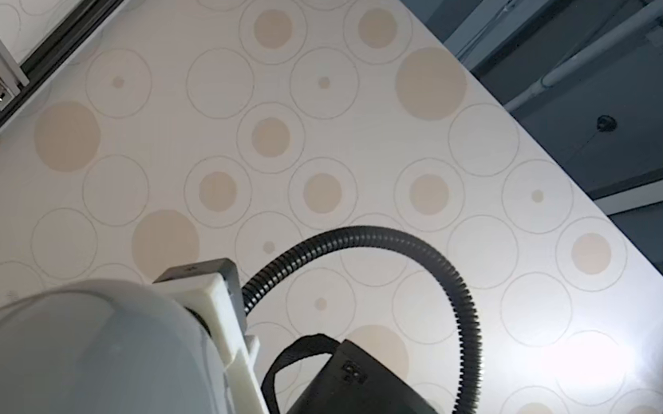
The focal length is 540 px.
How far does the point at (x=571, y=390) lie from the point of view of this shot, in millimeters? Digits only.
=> 900
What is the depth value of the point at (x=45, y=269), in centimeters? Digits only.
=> 73.9
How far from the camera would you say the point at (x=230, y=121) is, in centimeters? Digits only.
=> 85.1
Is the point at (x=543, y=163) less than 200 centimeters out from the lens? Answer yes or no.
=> Yes.
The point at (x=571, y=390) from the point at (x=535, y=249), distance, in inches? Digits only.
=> 8.0
